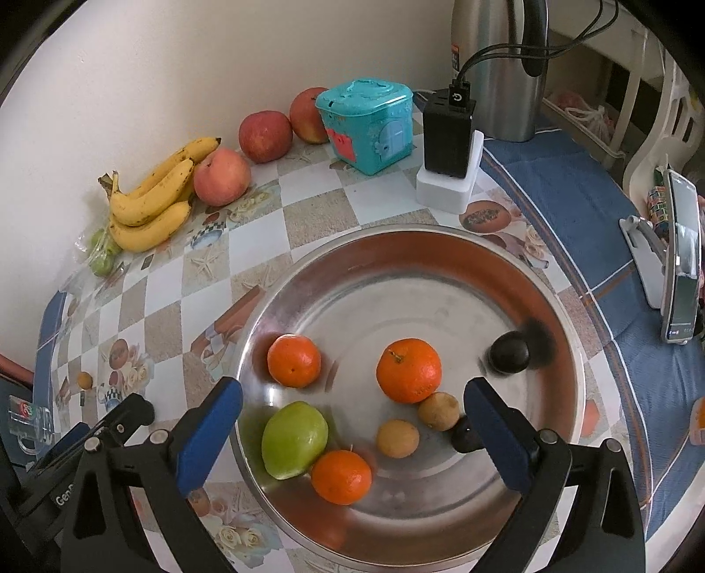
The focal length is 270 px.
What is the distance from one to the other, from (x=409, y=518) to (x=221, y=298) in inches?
9.48

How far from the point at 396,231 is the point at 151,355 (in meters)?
0.27

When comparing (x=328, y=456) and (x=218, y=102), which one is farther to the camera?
(x=218, y=102)

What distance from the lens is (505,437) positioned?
6.9 centimetres

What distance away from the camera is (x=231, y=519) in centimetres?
15.0

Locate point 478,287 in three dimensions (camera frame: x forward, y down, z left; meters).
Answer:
(0.183, -0.011, -0.093)

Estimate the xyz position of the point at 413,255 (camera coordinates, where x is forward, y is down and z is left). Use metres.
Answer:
(0.195, -0.035, -0.046)

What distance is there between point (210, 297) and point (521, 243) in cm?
29.3

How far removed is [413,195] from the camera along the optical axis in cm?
24.4

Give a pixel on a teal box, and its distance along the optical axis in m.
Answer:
[368,125], 0.207 m

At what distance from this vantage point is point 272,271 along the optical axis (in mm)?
235

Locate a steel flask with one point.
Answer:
(498, 66)

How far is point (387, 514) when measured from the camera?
0.455ft

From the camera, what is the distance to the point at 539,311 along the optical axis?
0.494 feet

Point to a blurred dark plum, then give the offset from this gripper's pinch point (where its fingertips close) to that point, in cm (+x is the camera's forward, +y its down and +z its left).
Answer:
[510,352], offset (2.0, -0.5, -10.0)

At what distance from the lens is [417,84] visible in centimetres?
32.7

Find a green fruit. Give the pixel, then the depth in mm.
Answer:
[294,440], 143 mm

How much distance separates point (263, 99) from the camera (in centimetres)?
30.2

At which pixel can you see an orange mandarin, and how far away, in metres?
(341, 475), 0.131 metres

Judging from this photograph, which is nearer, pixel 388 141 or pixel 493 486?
pixel 493 486

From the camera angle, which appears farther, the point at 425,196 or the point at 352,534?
the point at 425,196

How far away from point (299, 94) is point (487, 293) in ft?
1.06

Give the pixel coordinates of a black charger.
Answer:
(449, 136)
